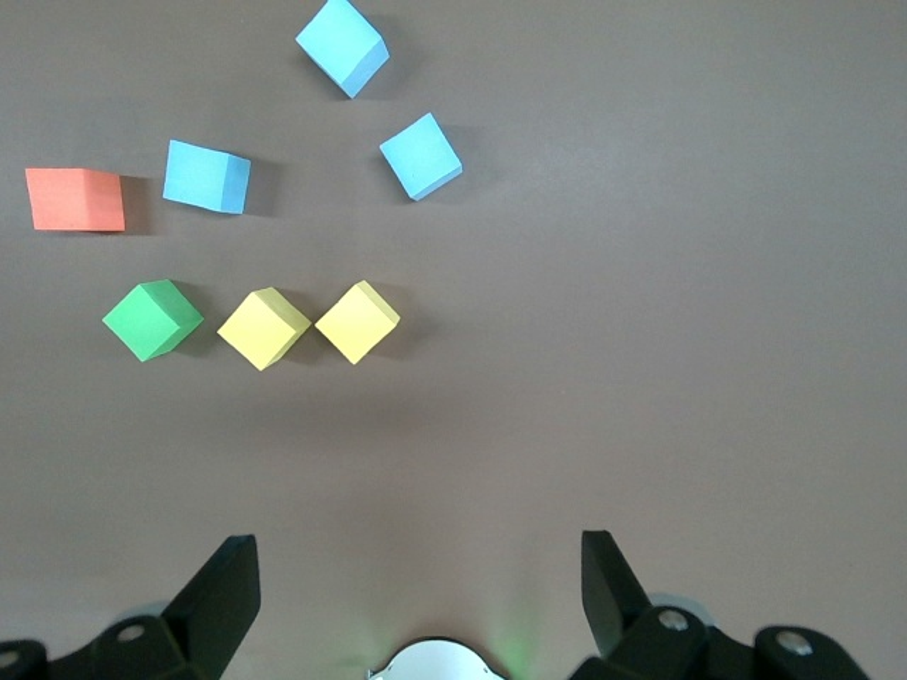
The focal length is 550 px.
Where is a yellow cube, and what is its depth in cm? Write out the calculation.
Pixel: (360, 319)
Endpoints: (335, 345), (381, 298)
Apparent size = √((381 - 335)² + (345 - 298)²) = 66 px
Physical size ≈ 6.9 cm
Distance from the camera = focal length · physical size / apparent size = 550 · 6.9 / 66 = 57.5 cm
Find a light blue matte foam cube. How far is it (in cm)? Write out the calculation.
Pixel: (206, 177)
Endpoints: (199, 205), (213, 150)
Apparent size = √((213 - 199)² + (205 - 150)²) = 57 px
Physical size ≈ 5.7 cm
Distance from the camera = focal length · physical size / apparent size = 550 · 5.7 / 57 = 55.0 cm
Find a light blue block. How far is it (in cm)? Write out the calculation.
Pixel: (420, 155)
Endpoints: (404, 129), (439, 186)
Apparent size = √((439 - 404)² + (186 - 129)²) = 67 px
Physical size ≈ 6.4 cm
Distance from the camera = focal length · physical size / apparent size = 550 · 6.4 / 67 = 52.5 cm
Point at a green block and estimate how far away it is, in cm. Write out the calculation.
Pixel: (152, 319)
Endpoints: (126, 344), (180, 293)
Apparent size = √((180 - 126)² + (344 - 293)²) = 74 px
Physical size ≈ 7.8 cm
Distance from the camera = focal length · physical size / apparent size = 550 · 7.8 / 74 = 58.0 cm
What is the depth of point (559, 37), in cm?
57.3
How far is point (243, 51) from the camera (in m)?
0.585
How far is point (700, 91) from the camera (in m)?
0.579
